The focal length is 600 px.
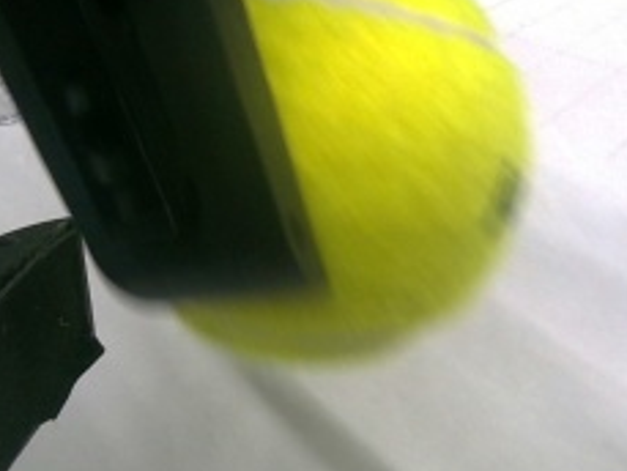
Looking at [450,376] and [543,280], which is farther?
[543,280]

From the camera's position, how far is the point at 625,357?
0.155m

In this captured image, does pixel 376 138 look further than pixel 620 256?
No

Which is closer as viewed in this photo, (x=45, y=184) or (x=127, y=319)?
(x=127, y=319)

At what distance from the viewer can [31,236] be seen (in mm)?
81

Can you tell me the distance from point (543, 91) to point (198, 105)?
0.244 meters

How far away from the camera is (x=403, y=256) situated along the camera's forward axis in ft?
0.223

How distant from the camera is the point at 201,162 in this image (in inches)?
2.10

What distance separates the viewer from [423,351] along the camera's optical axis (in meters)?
0.160

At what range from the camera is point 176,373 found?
0.158 metres

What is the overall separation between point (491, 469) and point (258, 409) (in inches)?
2.23

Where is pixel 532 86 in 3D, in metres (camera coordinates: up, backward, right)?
(0.068, -0.265, 0.100)

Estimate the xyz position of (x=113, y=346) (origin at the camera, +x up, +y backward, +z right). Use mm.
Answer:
(-30, -165, -55)

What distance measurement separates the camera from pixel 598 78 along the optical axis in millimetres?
269

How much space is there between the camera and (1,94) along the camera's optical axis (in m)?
0.259

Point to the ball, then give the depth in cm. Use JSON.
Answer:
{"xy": [373, 151], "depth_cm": 6.8}

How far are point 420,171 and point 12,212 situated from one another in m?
0.185
